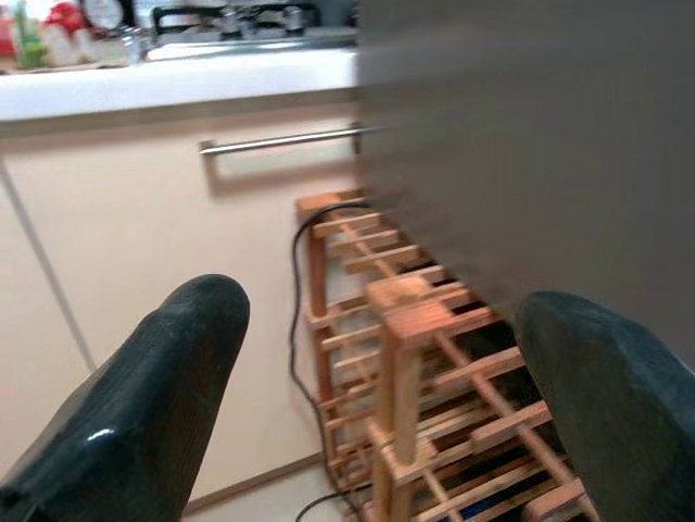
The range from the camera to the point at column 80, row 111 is 0.422m.
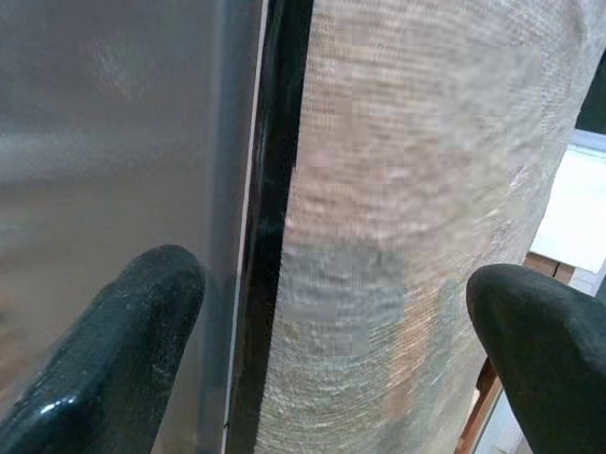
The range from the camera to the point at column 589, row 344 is 0.065m.
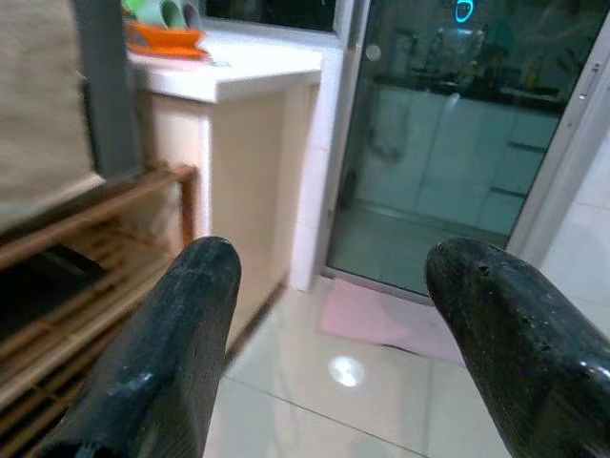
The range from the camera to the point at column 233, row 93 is 0.665m.
